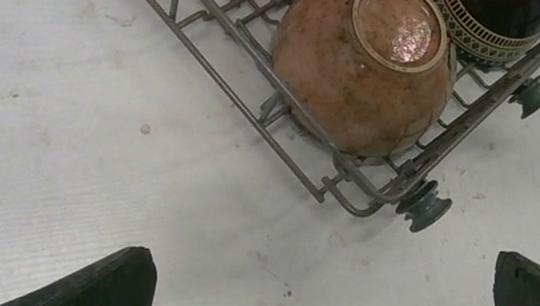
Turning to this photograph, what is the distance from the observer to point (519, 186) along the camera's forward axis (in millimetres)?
435

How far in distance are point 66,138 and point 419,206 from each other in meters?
0.215

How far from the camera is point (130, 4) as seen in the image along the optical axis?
15.96 inches

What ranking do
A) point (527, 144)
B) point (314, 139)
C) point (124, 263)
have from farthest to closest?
point (527, 144), point (314, 139), point (124, 263)

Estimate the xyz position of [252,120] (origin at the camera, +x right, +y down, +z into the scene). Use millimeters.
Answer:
(-10, -19, 366)

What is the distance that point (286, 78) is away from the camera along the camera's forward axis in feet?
1.245

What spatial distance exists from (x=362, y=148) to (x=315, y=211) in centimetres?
5.3

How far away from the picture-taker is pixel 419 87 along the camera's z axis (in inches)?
13.96

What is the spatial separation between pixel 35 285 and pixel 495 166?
329 mm

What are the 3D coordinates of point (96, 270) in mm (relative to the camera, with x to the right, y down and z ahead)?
(-36, 25, 126)

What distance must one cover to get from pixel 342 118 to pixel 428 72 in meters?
0.061

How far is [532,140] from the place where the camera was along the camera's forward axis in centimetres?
45.3

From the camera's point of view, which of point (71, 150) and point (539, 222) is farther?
point (539, 222)

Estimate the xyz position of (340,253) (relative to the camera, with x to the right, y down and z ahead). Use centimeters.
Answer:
(4.8, 6.7, 38.3)

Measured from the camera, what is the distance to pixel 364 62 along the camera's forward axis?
1.139 ft

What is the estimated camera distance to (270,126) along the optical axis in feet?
1.317

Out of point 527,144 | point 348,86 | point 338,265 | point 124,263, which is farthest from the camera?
point 527,144

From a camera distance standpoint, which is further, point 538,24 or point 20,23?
point 538,24

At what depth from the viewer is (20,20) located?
0.383m

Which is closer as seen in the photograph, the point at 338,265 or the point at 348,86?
the point at 348,86

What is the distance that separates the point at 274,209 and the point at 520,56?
244 millimetres

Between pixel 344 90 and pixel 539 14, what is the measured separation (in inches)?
7.35

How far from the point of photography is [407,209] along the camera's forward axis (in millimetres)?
311
